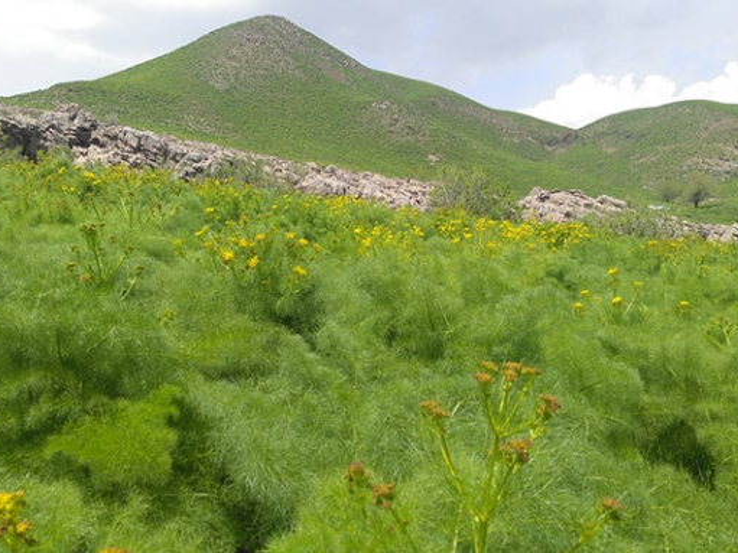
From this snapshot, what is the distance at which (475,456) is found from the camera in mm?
2490

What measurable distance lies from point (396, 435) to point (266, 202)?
322 inches

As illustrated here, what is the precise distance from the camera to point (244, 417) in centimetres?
276

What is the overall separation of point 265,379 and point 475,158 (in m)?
79.0

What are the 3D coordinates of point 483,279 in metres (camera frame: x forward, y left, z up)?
(5.11, -1.06, -0.03)

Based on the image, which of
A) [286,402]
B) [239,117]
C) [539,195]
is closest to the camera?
[286,402]

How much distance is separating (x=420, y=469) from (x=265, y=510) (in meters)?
0.77

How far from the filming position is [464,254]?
266 inches

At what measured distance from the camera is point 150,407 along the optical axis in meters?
2.62

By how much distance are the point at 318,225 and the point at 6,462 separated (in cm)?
725

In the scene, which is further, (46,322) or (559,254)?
(559,254)

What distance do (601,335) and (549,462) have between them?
80.2 inches

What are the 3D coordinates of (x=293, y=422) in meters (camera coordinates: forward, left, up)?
(2.91, 0.41, -0.79)

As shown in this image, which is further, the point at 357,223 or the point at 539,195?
the point at 539,195

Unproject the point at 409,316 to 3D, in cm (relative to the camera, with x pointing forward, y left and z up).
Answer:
(421, -31, -31)

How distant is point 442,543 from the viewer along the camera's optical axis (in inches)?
79.3

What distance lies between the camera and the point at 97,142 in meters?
33.4

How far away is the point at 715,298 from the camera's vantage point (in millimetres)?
6573

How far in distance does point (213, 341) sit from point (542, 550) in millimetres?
2354

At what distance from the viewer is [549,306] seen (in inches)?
171

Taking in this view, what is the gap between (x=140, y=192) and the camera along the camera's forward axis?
8987 millimetres

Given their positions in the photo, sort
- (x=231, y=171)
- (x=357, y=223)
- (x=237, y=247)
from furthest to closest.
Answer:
(x=231, y=171) → (x=357, y=223) → (x=237, y=247)
